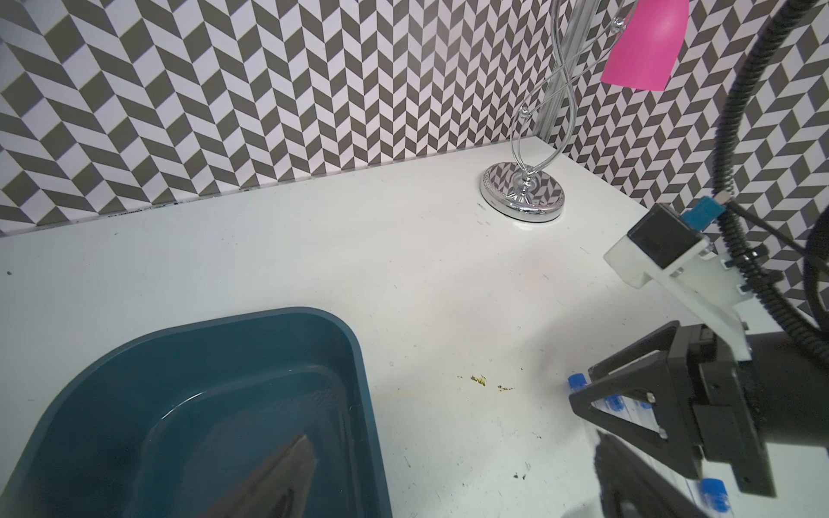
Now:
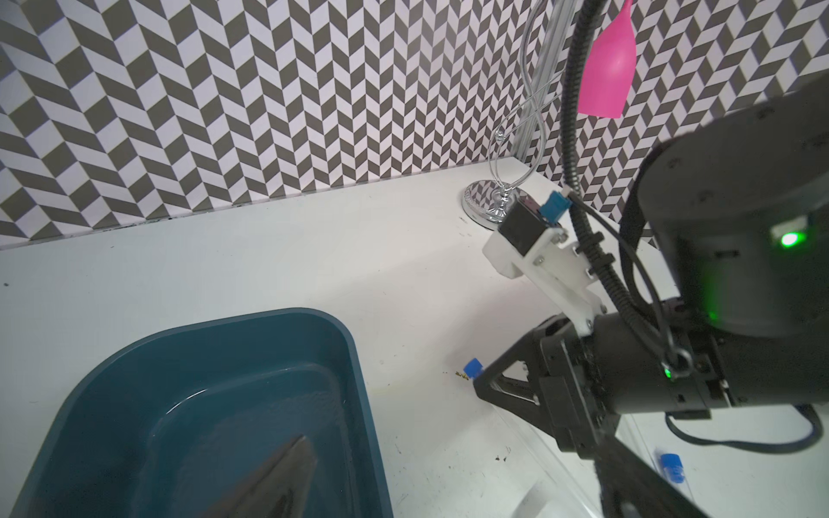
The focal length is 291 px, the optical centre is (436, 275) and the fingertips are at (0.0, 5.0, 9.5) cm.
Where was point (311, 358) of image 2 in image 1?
[314, 359]
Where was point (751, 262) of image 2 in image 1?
out of view
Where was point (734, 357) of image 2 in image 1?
out of view
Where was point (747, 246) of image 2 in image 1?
out of view
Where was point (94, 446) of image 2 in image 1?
[83, 453]
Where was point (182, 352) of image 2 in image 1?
[177, 352]
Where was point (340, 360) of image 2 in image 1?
[344, 362]
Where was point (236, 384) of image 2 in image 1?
[236, 385]
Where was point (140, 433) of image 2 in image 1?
[134, 437]
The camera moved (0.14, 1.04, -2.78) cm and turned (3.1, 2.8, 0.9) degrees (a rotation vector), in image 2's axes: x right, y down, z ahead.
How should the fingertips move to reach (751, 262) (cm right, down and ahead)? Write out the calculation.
Match in image 1: out of view, so can't triangulate
Estimated depth: about 9.3 cm
Right of the camera = (x - centre x) * depth / focal length = (751 - 436) * 9.3 / 291 = 10.1 cm
Down from the camera = (y - centre y) * depth / focal length = (262 - 275) * 9.3 / 291 = -0.4 cm
Offset = (right, down, depth) - fingertips = (10.1, -0.4, 9.3) - (0.0, 5.0, 9.5) = (10.1, -5.4, -0.2) cm
Between the fingers? no
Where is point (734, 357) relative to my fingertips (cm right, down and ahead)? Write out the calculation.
Match in image 1: out of view, so can't triangulate
Estimated depth: about 12.8 cm
Right of the camera: about 13.1 cm
Down from the camera: about 3.3 cm
Offset = (right, down, depth) - fingertips = (13.1, 3.3, 12.8) - (0.0, 5.0, 9.5) = (13.1, -1.7, 3.3) cm
Between the fingers? no
